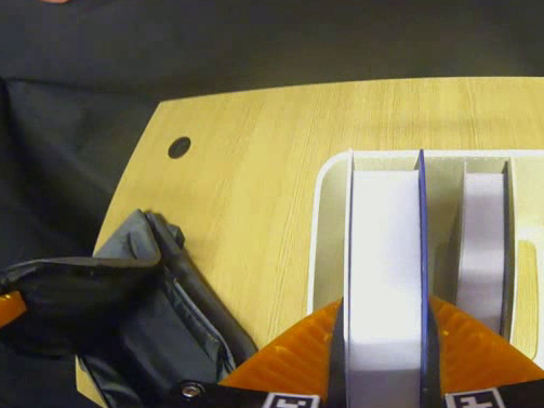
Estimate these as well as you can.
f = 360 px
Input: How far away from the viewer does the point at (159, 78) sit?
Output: That's 69.2 cm.
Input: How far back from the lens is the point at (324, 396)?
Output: 8.3 cm, roughly.
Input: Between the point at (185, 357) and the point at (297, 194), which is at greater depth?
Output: The point at (297, 194) lies farther out.
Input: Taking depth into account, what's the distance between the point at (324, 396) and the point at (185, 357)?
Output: The distance is about 42.1 cm.
